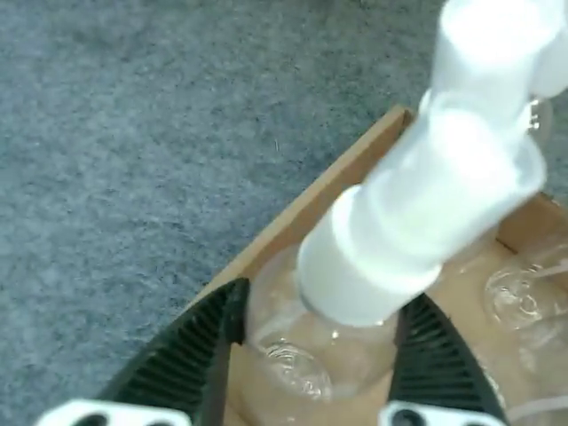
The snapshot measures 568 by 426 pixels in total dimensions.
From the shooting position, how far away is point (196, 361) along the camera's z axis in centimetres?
9.0

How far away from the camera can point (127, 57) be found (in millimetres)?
252

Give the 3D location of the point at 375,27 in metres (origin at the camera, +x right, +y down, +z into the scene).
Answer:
(0.056, -0.127, 0.276)

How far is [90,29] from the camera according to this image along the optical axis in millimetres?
261

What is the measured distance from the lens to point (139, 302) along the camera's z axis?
0.610 ft

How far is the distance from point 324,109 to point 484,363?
159 mm

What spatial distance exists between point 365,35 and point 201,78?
4.48 inches

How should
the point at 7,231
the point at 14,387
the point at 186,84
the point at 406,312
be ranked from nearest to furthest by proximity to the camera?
the point at 406,312 → the point at 14,387 → the point at 7,231 → the point at 186,84

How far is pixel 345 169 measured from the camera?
17.8 centimetres

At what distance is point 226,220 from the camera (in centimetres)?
20.6

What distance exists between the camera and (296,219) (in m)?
0.168

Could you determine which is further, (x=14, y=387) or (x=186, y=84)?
(x=186, y=84)

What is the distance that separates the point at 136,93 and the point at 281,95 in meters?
0.087

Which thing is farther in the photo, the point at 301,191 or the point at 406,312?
the point at 301,191

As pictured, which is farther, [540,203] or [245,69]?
[245,69]

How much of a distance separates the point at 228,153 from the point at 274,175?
30 millimetres

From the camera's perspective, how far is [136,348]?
0.177 m

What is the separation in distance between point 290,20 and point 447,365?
0.251 m

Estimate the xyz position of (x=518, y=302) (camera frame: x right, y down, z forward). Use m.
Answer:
(0.108, 0.043, 0.193)

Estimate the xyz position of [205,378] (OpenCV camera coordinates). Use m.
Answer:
(-0.019, 0.035, 0.086)

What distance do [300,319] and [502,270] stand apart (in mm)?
140

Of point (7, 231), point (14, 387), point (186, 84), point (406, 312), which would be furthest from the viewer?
point (186, 84)

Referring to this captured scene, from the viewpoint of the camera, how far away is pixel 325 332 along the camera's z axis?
0.105 m
